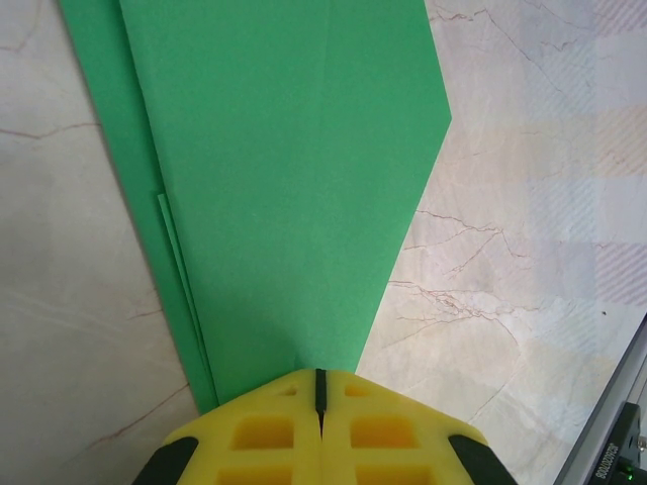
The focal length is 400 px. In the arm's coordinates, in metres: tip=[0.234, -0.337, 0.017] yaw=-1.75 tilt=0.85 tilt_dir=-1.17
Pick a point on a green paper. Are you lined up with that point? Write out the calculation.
Green paper: at (299, 113)
Where the gripper would land, going straight down: (313, 390)
Offset right in the image: about -0.006 m
Offset up in the image: about 0.064 m
Image right, in the arm's axes = (cos(yaw), sin(yaw)) = (cos(-1.75), sin(-1.75)) = (-0.178, -0.984)
Image up, in the arm's axes = (-sin(yaw), cos(yaw)) = (0.984, -0.178)
Move = offset right * image right + offset up * image up = -0.006 * (-0.178, -0.984) + 0.064 * (0.984, -0.178) = (0.064, -0.005) m
New position = tip + move = (0.234, -0.337) + (0.064, -0.005) = (0.298, -0.342) m
Distance to move = sqrt(0.064^2 + (-0.005)^2) = 0.064 m
Lined up (within 0.02 m)? 0.064 >= 0.02, so no
